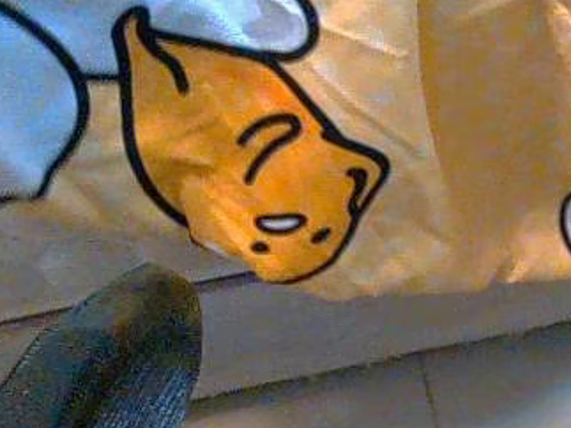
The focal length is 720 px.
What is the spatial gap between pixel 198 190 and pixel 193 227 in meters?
0.024

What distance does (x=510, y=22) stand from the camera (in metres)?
0.342

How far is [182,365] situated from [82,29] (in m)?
0.272

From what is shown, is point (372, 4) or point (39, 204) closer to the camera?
point (372, 4)

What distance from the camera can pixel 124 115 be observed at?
366mm

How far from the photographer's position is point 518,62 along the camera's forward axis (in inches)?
14.17

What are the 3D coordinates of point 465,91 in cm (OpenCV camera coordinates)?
(9.3, -6.3, 36.4)

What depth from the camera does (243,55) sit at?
0.342m

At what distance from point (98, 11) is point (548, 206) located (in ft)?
0.965

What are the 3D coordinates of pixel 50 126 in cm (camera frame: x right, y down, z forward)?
(-11.1, -4.1, 36.5)

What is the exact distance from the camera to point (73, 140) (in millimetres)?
372

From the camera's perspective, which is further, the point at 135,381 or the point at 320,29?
the point at 320,29

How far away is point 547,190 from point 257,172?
195 millimetres

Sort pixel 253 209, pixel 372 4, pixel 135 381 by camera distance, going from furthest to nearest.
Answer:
pixel 253 209 > pixel 372 4 > pixel 135 381

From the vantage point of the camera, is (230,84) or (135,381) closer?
(135,381)

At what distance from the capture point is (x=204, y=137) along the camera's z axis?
0.375m

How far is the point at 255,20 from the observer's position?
0.330m

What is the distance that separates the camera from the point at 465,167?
1.312 feet

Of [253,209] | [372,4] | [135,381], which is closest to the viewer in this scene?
[135,381]

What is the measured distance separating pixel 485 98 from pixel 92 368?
333mm

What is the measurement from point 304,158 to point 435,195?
76 millimetres

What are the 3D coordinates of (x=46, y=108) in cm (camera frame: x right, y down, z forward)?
(-11.1, -4.9, 35.9)

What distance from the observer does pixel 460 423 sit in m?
0.716
